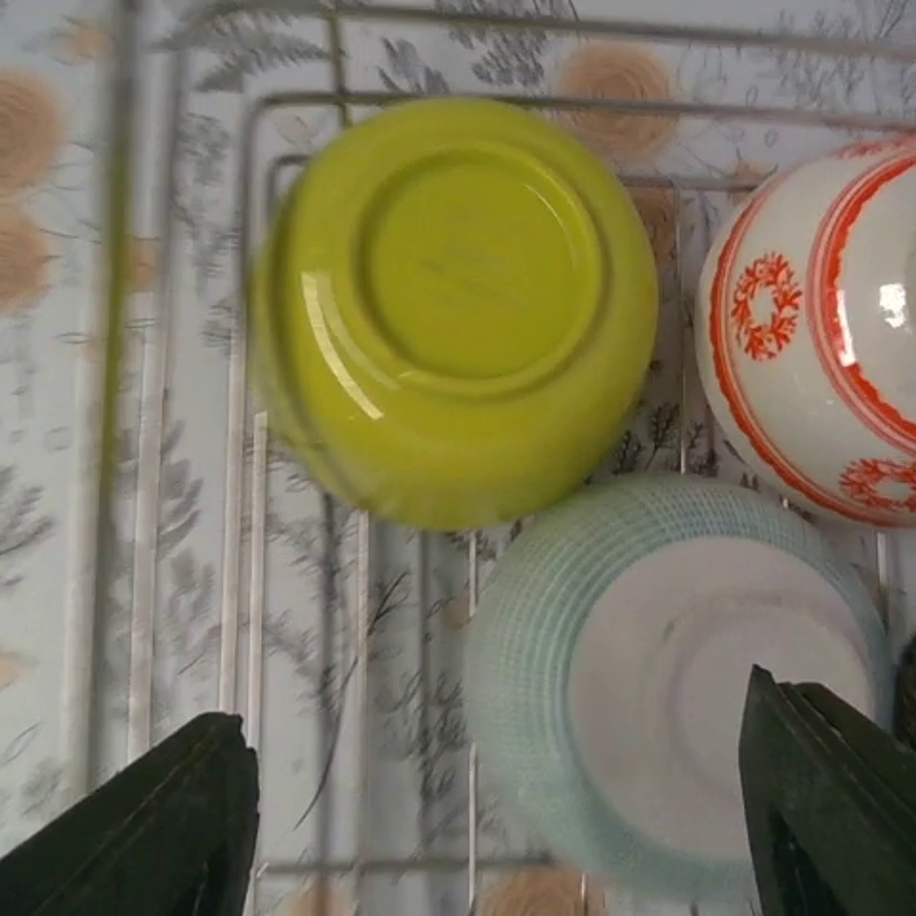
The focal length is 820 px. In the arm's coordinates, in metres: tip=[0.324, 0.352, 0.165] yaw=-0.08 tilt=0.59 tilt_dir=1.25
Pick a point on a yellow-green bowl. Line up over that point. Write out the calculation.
Yellow-green bowl: pixel (455, 306)
Spot straight below the gripper: (424, 643)
Offset right in the picture ≈ 0.002 m
Offset up in the picture ≈ 0.079 m
Picture right, in the arm's axes = (cos(yaw), sin(yaw)) = (cos(-0.08), sin(-0.08)) = (0.997, -0.080)
Picture up, in the arm's axes = (-sin(yaw), cos(yaw)) = (0.080, 0.997)
Move = offset right × picture right + offset up × picture up = 0.002 × (0.997, -0.080) + 0.079 × (0.080, 0.997) = (0.008, 0.079) m
Goal = tip + move = (0.324, 0.352) + (0.008, 0.079) = (0.332, 0.431) m
Length of the move = √(0.008² + 0.079²) = 0.079 m
Lined up before the move (within 0.02 m)? 0.079 ≥ 0.02, so no
